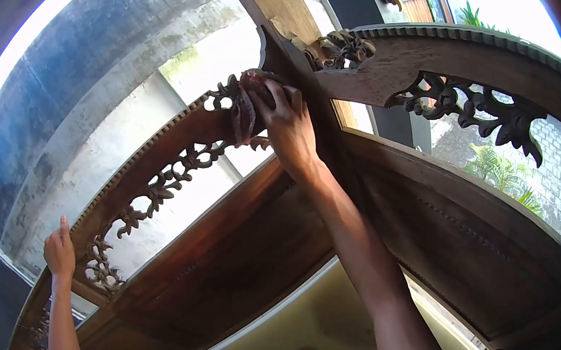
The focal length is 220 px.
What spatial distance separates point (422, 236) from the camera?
0.373 metres

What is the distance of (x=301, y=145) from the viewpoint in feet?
1.127

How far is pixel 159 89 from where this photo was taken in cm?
127.1

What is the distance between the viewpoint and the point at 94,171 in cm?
124.6

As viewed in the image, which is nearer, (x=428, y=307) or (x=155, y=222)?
(x=428, y=307)

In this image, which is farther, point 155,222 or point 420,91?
point 155,222

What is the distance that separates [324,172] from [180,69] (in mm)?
1298

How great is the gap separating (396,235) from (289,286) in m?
0.393

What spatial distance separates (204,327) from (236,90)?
2.196ft

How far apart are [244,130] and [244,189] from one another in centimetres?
14.7

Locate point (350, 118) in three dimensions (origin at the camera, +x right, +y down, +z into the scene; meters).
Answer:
(0.188, -0.153, 0.560)

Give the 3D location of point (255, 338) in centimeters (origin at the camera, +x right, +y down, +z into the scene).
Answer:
(-7.9, 61.6, 66.4)

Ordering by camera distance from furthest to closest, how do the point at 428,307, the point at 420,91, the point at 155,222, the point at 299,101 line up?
1. the point at 155,222
2. the point at 428,307
3. the point at 299,101
4. the point at 420,91

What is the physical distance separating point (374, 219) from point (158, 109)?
1453mm

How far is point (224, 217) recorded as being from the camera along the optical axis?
18.08 inches

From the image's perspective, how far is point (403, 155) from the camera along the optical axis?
0.999ft

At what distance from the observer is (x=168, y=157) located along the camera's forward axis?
355 mm

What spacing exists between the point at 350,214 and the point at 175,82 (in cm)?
136.2

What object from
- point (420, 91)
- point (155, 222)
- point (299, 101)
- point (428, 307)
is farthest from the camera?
point (155, 222)

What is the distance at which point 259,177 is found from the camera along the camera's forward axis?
0.469 metres

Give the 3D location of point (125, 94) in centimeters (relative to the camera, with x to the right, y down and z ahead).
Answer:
(-103.2, -57.8, 116.1)

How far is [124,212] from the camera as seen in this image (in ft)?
1.111
